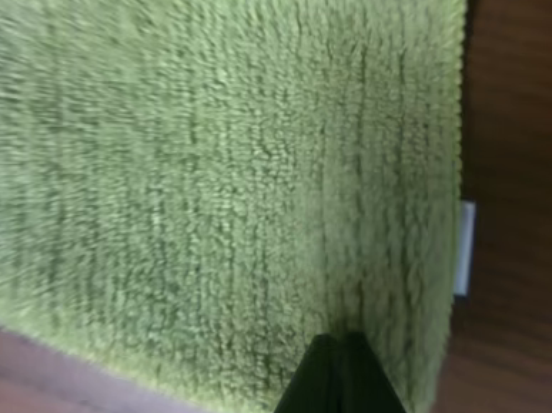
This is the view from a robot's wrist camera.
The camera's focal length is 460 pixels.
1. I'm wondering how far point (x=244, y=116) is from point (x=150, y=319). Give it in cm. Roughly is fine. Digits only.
5
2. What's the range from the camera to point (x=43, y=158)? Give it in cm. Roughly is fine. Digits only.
11
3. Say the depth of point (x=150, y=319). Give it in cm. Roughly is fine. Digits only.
11
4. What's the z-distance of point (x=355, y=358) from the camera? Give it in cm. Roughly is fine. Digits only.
8
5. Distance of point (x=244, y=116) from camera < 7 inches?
Yes.
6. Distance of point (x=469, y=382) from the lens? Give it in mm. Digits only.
102
